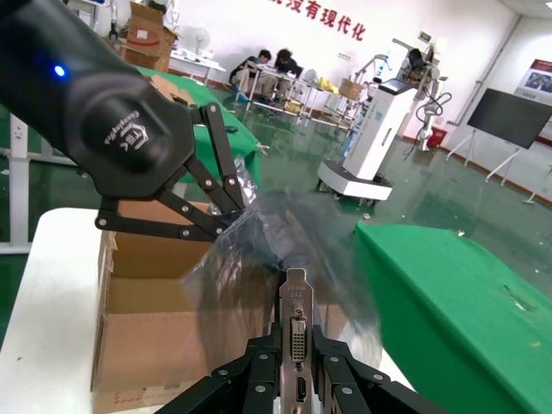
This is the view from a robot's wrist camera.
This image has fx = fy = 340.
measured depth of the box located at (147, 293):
56.5 cm
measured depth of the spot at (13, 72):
18.6 cm
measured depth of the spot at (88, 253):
60.5 cm
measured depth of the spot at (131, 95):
20.8 cm
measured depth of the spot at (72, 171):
215.8 cm
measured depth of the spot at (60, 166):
215.5 cm
